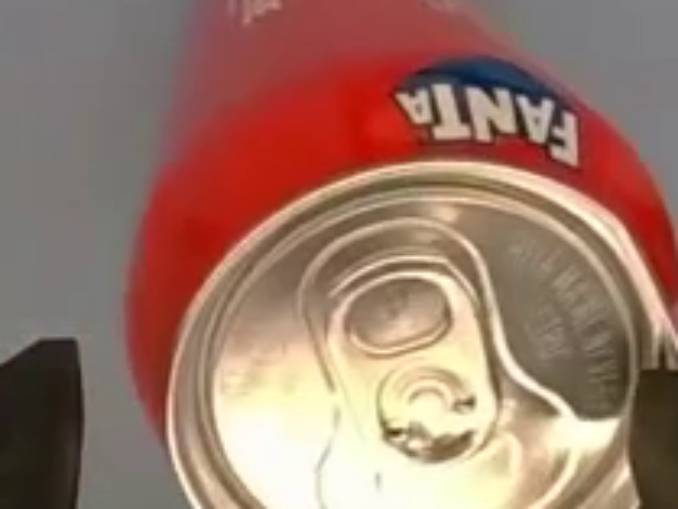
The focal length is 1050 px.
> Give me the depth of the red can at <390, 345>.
It's roughly 0.109m from the lens.
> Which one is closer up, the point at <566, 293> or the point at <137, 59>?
The point at <566, 293>.
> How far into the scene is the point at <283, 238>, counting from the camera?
Roughly 0.103m from the viewpoint.
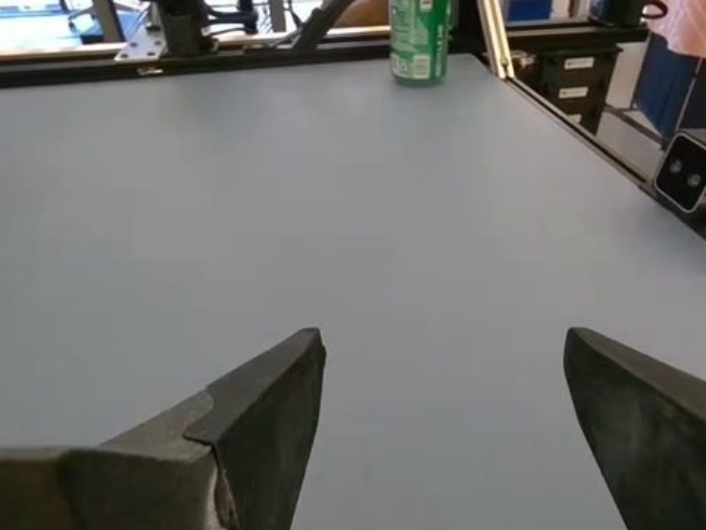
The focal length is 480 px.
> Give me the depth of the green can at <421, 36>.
It's roughly 0.508m from the lens.
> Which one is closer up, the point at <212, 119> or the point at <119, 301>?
The point at <119, 301>.
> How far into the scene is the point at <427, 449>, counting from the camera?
Roughly 0.196m from the viewpoint.
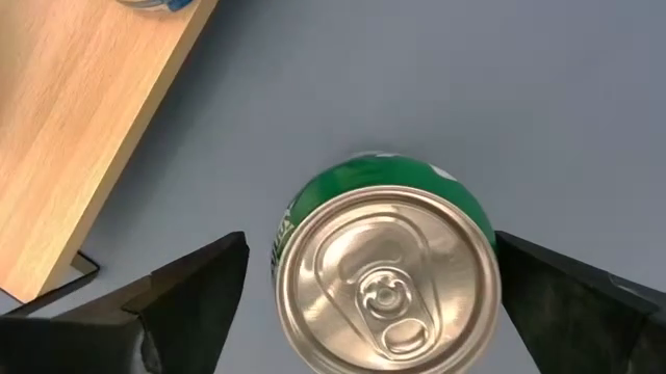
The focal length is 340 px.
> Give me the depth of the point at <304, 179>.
It's roughly 0.190m from the lens.
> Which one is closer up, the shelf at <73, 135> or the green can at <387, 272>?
The green can.
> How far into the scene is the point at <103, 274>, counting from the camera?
Roughly 0.200m from the viewpoint.
